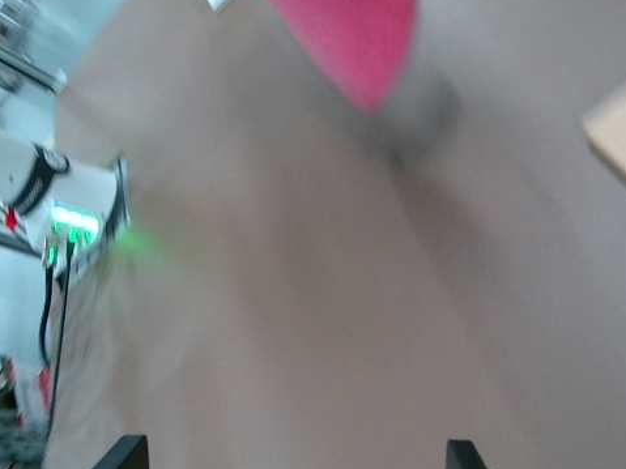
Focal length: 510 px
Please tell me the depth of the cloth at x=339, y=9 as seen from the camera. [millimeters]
About 328 mm.

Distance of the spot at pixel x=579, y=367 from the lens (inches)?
About 13.9 in.

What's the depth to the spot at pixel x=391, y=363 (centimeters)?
About 45.4 cm.

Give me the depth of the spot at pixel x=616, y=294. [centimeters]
About 35.5 cm.

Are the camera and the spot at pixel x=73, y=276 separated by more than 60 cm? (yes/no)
Yes.

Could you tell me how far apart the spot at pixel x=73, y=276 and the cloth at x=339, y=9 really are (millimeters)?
About 805 mm.

